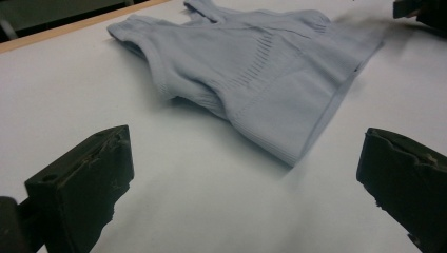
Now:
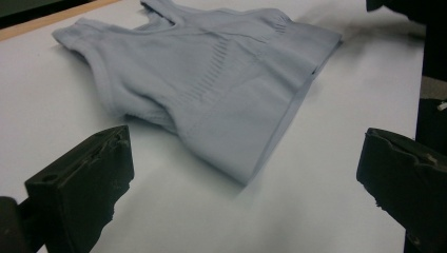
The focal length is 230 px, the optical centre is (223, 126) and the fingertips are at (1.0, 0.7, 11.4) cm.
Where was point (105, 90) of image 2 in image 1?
[159, 73]
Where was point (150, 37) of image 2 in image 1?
[197, 30]
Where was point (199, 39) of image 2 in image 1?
[244, 33]
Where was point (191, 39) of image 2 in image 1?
[236, 33]
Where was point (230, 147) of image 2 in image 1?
[277, 130]
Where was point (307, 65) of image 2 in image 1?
[350, 62]
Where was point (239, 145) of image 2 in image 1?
[285, 130]
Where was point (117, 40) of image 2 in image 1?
[168, 32]
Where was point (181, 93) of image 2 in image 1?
[229, 79]
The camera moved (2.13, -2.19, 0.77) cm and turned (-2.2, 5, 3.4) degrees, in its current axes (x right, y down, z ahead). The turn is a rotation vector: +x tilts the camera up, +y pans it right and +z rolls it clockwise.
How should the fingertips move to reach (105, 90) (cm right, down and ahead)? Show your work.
Match in image 1: (159, 73)
Lens distortion: small
With the camera's turn undone = (159, 73) rotated by (2.2, -5, -3.4) degrees = (133, 67)
Parallax in x = 133 - 105 = 28 px
Pixels from centre = 133 - 223 = -90 px
Depth = (focal length * move right - pixels from centre * move ahead) / parallax = (230 * 2.13 - (-90) * 0.77) / 28 = (489.9 - (-69.3)) / 28 = 559.2 / 28 = 20.0 cm
Right of the camera = (x - centre x) * depth / focal length = (105 - 223) * 20.0 / 230 = -10.3 cm
Down from the camera = (y - centre y) * depth / focal length = (90 - 126) * 20.0 / 230 = -3.1 cm
Offset = (right, down, depth) - fingertips = (-10.3, -3.1, 20.0) - (1.0, 0.7, 11.4) = (-11.3, -3.8, 8.6) cm
Between the fingers? no
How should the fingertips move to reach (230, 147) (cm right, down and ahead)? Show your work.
Match in image 1: (277, 130)
Lens distortion: small
With the camera's turn undone = (277, 130) rotated by (2.2, -5, -3.4) degrees = (256, 119)
Parallax in y = 119 - 147 = -28 px
Pixels from centre = 119 - 126 = -7 px
Depth = (focal length * move down - pixels from centre * move ahead) / parallax = (230 * (-2.19) - (-7) * 0.77) / (-28) = (-503.7 - (-5.39)) / (-28) = -498.31 / (-28) = 17.8 cm
Right of the camera = (x - centre x) * depth / focal length = (230 - 223) * 17.8 / 230 = 0.5 cm
Down from the camera = (y - centre y) * depth / focal length = (147 - 126) * 17.8 / 230 = 1.6 cm
Offset = (right, down, depth) - fingertips = (0.5, 1.6, 17.8) - (1.0, 0.7, 11.4) = (-0.5, 0.9, 6.4) cm
Between the fingers? no
